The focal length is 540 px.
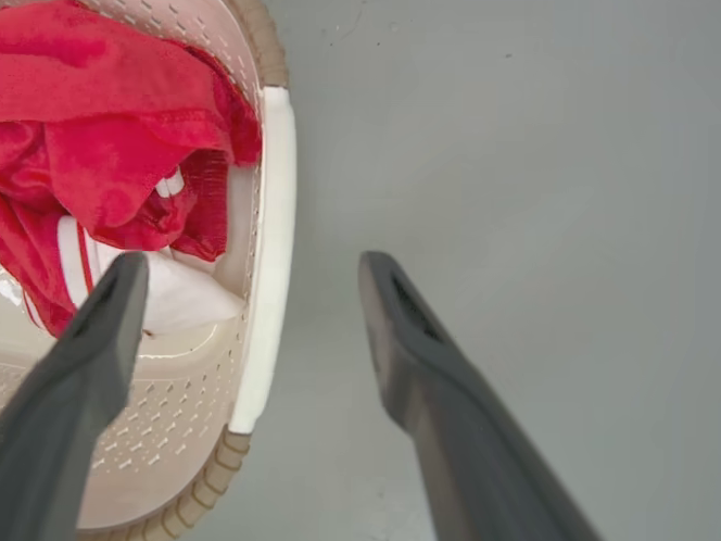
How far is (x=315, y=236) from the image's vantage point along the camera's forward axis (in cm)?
36.1

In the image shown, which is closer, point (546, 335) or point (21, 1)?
point (21, 1)

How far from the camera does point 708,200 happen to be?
381 mm

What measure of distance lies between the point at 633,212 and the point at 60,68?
0.349 meters

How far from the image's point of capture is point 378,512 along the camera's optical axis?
0.373 metres

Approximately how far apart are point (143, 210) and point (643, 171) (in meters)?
0.311

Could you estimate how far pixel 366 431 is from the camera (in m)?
0.370

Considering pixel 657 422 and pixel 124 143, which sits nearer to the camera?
pixel 124 143

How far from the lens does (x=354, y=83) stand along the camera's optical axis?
14.09 inches

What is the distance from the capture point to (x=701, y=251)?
382mm

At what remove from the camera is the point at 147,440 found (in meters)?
0.267

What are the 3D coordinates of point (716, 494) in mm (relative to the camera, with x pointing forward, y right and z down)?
(391, 220, 140)

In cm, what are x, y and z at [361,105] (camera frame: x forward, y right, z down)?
(36.0, 0.0, -11.0)

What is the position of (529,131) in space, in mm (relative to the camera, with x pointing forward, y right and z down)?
(370, 106, -90)

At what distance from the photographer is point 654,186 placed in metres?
0.378

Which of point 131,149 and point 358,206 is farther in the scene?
point 358,206

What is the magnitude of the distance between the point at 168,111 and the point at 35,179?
3.20 inches

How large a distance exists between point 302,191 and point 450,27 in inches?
5.64

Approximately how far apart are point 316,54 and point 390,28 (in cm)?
5.1

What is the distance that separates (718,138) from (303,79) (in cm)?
26.4

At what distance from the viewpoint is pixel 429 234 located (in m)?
0.369
